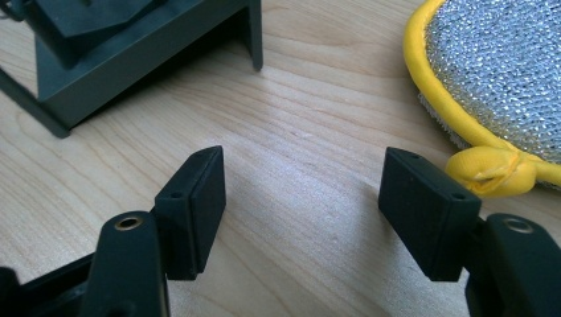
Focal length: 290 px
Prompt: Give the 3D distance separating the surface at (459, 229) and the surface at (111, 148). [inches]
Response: 5

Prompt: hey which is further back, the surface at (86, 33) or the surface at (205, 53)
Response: surface at (205, 53)

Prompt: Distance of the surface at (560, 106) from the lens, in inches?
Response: 4

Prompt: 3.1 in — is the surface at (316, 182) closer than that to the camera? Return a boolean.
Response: False

